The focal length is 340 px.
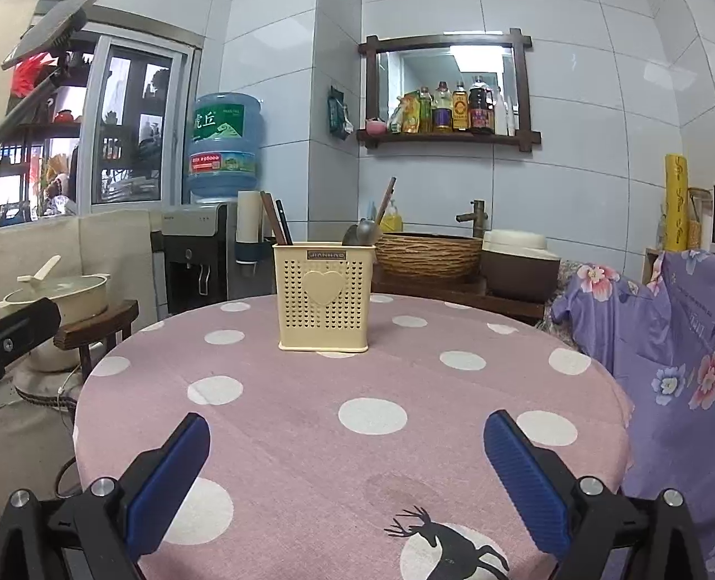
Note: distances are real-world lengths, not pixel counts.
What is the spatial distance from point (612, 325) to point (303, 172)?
3.561 ft

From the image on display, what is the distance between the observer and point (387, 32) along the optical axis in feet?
4.226

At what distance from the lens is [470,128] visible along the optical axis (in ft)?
3.798

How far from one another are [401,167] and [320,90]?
48.1cm

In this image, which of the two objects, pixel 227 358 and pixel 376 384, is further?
pixel 227 358

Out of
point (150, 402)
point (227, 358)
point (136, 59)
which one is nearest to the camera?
point (150, 402)

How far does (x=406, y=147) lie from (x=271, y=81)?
2.065 feet

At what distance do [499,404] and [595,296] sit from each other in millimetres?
622

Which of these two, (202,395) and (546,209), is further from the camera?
(546,209)

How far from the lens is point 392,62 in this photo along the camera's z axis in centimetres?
132.1

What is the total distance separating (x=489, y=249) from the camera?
886 millimetres

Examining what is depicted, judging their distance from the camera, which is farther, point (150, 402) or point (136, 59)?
point (136, 59)

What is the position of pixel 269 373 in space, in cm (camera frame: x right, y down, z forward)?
(-11.2, 10.5, 41.6)

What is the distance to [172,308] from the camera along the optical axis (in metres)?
1.174

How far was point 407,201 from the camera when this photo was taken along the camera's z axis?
1.425 metres

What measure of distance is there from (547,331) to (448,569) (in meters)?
0.837

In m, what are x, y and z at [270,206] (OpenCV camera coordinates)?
(-0.134, -0.131, 0.513)

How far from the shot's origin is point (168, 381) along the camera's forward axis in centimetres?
37.0

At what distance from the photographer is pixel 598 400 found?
0.337 metres

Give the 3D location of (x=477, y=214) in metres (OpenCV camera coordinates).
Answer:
(0.454, -0.290, 1.225)

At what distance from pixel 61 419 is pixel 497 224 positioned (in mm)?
1546

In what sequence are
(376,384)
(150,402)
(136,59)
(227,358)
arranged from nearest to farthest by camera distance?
(150,402) < (376,384) < (227,358) < (136,59)

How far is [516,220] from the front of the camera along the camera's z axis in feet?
4.102
